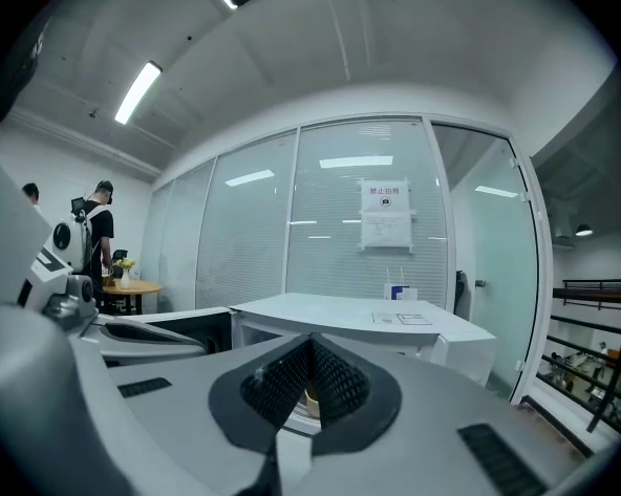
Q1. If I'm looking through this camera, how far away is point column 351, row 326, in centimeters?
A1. about 20.2cm

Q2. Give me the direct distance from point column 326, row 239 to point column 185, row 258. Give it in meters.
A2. about 1.666m

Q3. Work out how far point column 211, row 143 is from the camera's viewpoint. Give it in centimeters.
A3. about 175.7cm

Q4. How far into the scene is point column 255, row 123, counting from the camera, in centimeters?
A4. about 151.2cm

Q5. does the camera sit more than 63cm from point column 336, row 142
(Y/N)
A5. Y

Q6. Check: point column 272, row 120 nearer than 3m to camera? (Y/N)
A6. Y

